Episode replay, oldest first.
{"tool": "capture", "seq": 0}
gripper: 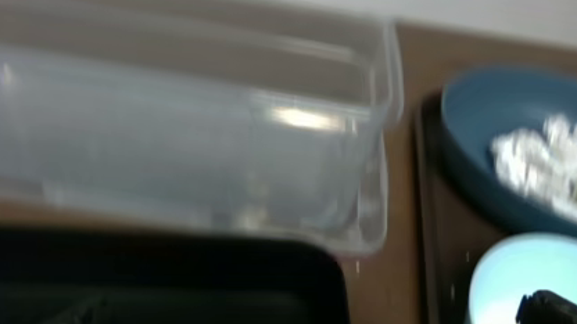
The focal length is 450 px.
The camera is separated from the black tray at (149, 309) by 9.5 in.
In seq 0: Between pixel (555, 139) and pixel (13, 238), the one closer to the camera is pixel (13, 238).
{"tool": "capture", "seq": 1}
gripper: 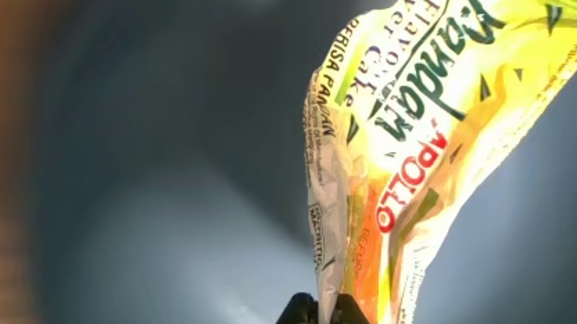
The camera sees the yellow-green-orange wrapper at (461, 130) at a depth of 4.0 in.
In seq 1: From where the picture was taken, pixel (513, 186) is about 7.3 in away.
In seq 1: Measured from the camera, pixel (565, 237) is 6.8 in away.
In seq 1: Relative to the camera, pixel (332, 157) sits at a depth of 4.0 in.
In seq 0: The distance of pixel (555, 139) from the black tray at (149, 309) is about 12.4 in.
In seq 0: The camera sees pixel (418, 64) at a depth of 19.2 in.
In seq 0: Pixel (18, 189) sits 11.6 in from the camera.
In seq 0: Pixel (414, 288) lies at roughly 10.5 in from the camera.
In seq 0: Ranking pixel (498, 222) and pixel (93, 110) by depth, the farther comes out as pixel (93, 110).
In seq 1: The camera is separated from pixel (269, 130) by 6.9 in.
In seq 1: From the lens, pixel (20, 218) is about 6.0 in away.
